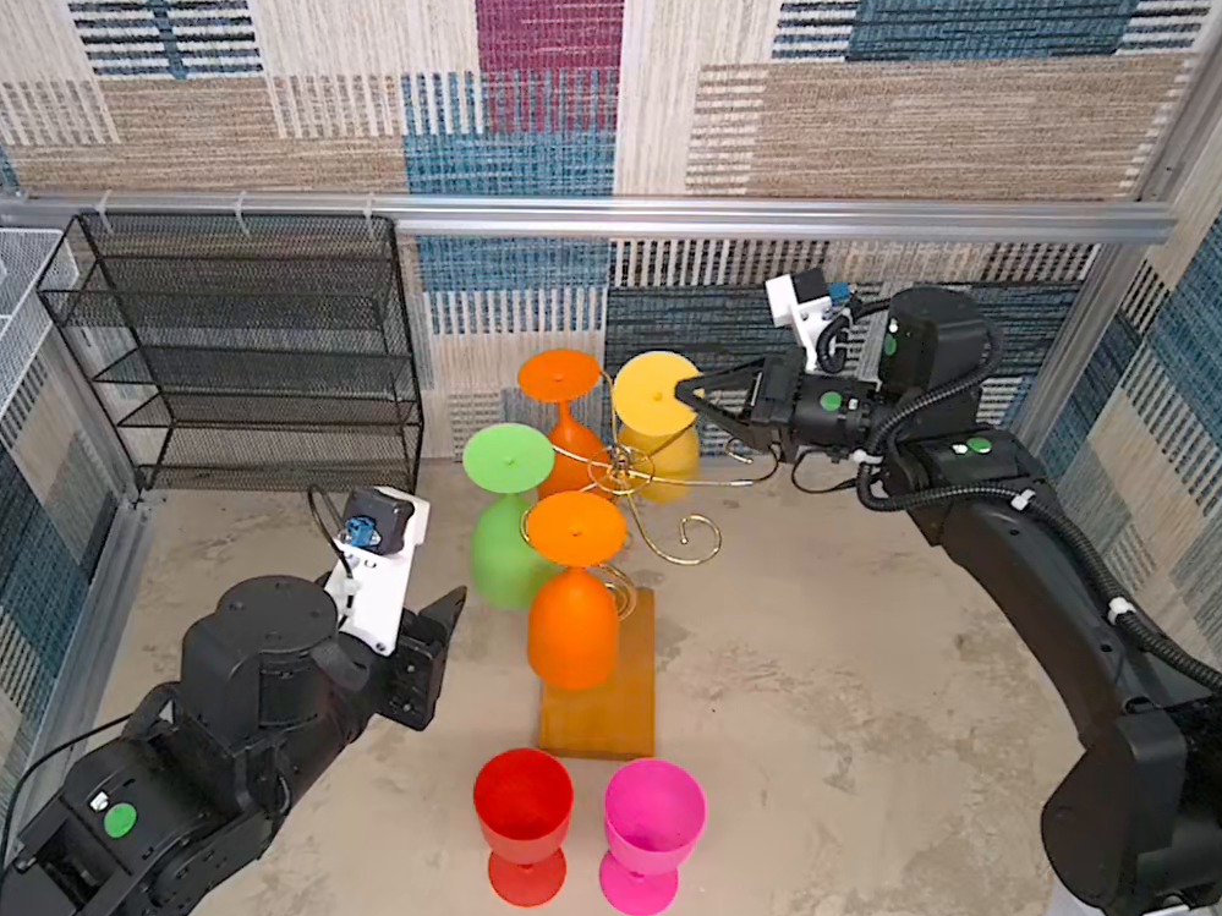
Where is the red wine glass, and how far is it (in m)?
(520, 793), 0.777 m
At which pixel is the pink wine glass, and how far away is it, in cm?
(657, 811), 81.3 cm
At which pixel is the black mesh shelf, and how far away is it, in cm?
(230, 333), 110.8 cm
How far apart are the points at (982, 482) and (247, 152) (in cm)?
75.7
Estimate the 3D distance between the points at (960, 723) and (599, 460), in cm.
51.9
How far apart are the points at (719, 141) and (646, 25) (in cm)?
14.2
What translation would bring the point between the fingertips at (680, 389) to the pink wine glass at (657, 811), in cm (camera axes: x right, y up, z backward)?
-1.4, -36.2, -3.9
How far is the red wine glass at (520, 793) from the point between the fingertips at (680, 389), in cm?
36.3
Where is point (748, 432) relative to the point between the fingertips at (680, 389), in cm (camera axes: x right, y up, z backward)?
4.6, -4.2, 4.6
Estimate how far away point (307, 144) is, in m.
0.93
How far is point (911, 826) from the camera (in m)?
0.92
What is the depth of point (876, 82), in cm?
89.3
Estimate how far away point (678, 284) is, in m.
1.07
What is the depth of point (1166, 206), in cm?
96.3
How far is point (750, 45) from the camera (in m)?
0.86
